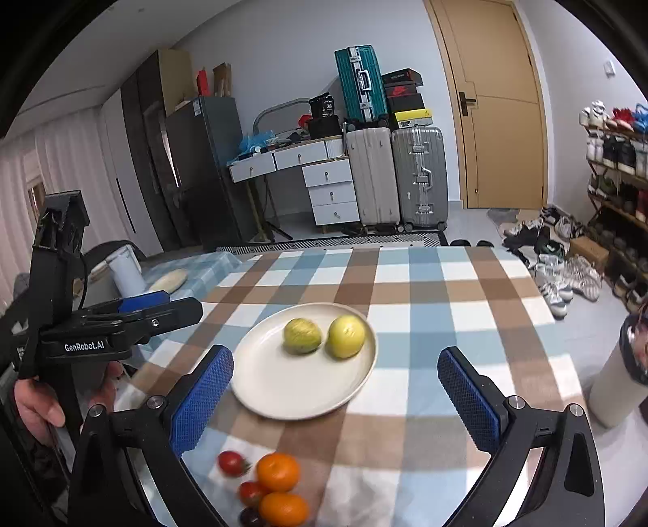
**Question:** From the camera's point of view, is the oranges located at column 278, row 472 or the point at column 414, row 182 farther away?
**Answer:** the point at column 414, row 182

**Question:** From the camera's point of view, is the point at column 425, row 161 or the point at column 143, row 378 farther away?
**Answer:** the point at column 425, row 161

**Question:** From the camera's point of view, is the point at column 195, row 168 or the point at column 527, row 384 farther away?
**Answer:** the point at column 195, row 168

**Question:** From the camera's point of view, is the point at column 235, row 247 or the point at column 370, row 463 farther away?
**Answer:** the point at column 235, row 247

